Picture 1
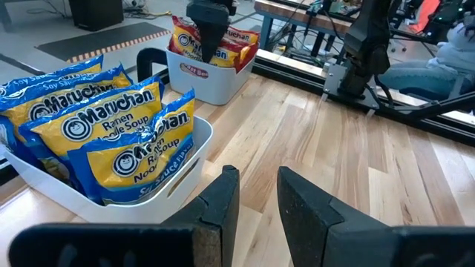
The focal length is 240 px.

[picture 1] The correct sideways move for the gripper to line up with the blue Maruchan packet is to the left.
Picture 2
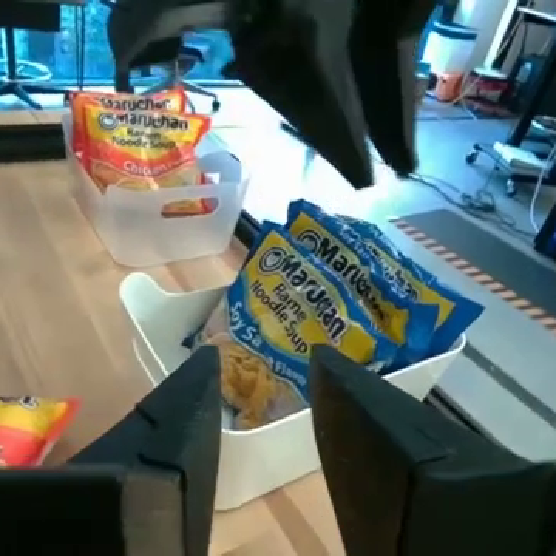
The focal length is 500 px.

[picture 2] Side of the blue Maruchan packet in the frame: right.
